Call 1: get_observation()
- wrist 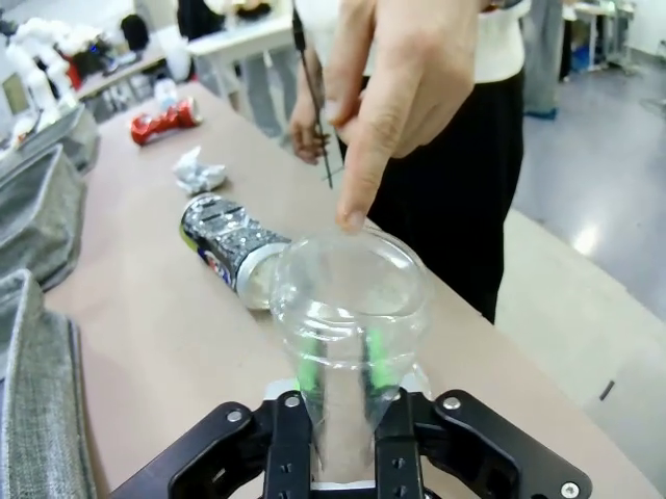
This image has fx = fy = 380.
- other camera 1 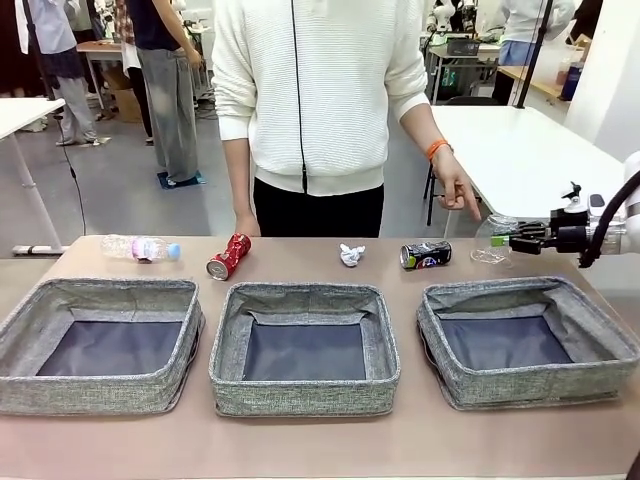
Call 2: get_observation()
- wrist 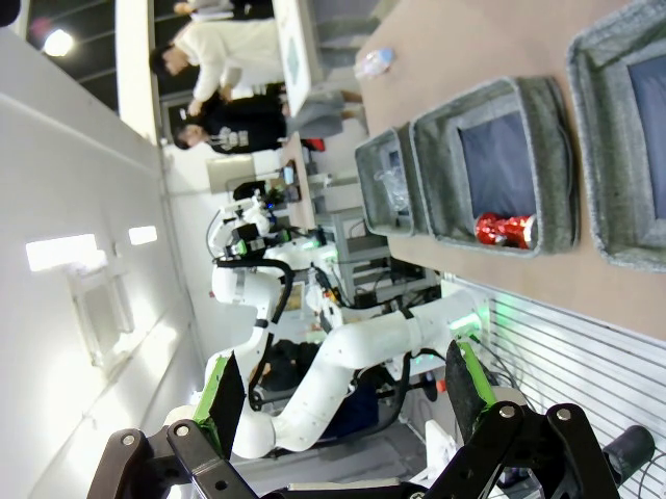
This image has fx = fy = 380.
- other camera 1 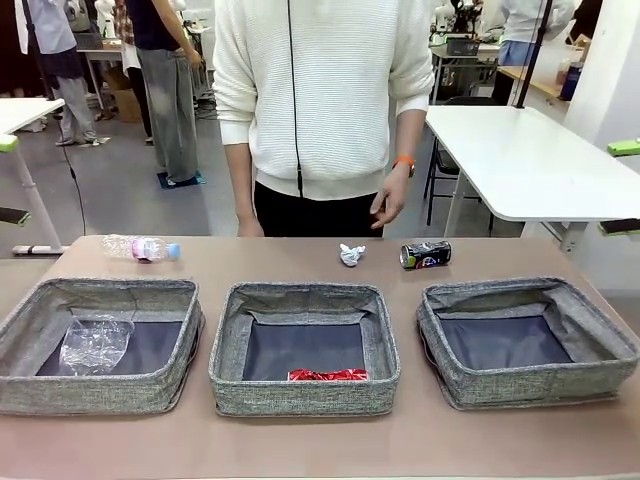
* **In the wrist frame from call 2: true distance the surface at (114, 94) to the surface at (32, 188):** 3.23 m
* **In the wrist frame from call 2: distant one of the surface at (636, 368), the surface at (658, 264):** The surface at (636, 368)
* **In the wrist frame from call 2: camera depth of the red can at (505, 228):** 0.49 m
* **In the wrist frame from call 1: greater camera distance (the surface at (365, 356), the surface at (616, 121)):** The surface at (616, 121)
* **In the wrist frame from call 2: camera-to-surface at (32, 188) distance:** 2.06 m
